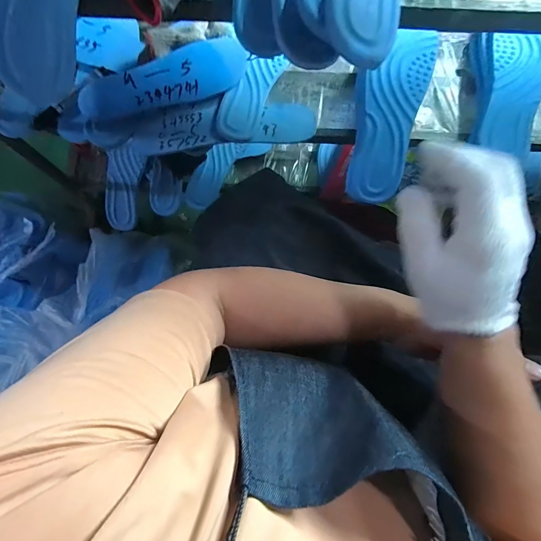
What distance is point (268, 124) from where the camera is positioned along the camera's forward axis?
0.455 metres

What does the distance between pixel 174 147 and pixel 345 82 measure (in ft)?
0.892

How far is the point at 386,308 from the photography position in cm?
33.4

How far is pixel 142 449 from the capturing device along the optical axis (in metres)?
0.179

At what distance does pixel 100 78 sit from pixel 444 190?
1.493 ft

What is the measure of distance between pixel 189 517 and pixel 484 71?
60.7 centimetres

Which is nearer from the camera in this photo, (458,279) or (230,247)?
(458,279)

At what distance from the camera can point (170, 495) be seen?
0.549 ft

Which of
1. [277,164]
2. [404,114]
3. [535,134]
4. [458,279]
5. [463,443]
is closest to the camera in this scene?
[458,279]

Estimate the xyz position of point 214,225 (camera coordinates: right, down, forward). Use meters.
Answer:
(-0.095, -0.076, 0.540)

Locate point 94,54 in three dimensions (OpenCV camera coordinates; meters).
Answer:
(-0.255, -0.312, 0.447)

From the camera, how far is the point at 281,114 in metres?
0.463

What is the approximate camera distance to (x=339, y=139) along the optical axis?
0.473 meters

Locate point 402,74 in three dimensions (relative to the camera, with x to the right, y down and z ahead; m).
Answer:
(0.176, -0.262, 0.422)

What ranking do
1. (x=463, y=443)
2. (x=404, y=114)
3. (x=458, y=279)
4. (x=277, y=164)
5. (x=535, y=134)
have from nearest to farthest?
1. (x=458, y=279)
2. (x=463, y=443)
3. (x=404, y=114)
4. (x=535, y=134)
5. (x=277, y=164)

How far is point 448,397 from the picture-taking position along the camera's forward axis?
12.24 inches

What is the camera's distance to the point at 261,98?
0.457 meters

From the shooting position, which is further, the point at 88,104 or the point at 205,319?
the point at 88,104

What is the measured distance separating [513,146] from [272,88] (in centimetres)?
33.1

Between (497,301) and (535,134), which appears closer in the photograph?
(497,301)

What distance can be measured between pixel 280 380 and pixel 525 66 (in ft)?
1.757

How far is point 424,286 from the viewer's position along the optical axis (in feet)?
0.815

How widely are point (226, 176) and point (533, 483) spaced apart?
61.3cm
